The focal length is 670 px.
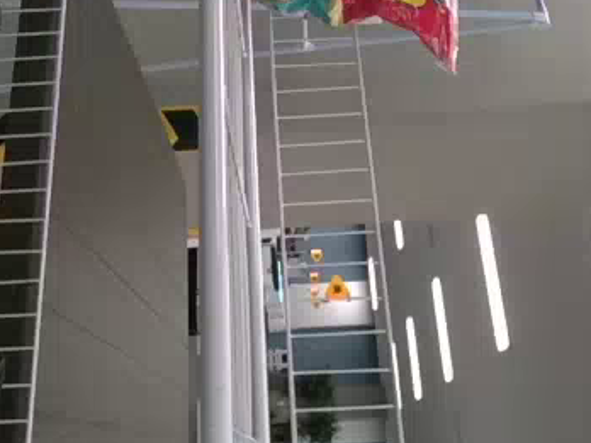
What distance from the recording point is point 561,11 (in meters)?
1.778

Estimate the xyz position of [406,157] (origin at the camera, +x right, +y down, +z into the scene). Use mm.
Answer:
(311, -184, 1895)

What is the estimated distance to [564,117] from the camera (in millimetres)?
1738

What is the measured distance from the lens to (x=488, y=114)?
5.588 ft

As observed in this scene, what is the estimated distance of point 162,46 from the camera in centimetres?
179.7

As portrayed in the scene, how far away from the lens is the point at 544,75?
171.2 cm

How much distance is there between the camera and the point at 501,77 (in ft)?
5.627

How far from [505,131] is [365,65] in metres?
0.410

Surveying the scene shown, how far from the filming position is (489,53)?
174.0cm

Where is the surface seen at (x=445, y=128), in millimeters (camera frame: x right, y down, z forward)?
(388, -244, 1747)

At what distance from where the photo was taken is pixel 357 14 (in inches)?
22.56

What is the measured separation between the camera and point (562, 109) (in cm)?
170.0

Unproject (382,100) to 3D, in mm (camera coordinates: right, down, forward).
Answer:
(221, -309, 1707)
